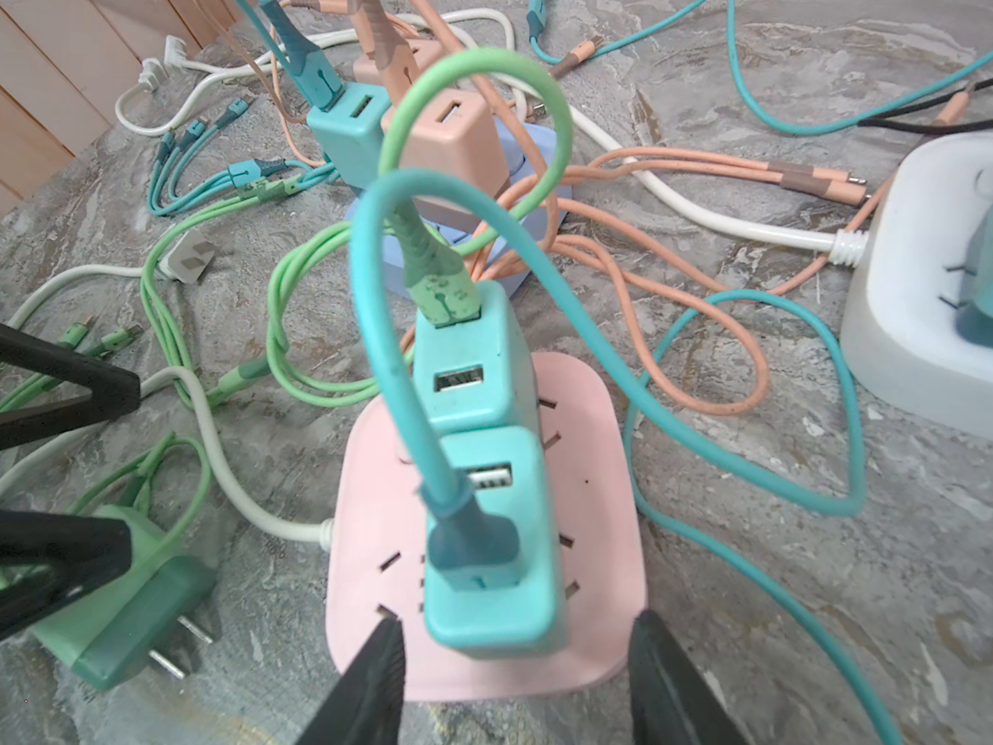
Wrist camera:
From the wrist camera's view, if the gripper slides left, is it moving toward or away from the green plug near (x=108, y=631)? toward
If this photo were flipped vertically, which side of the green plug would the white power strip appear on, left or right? right
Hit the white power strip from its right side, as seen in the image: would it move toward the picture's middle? yes
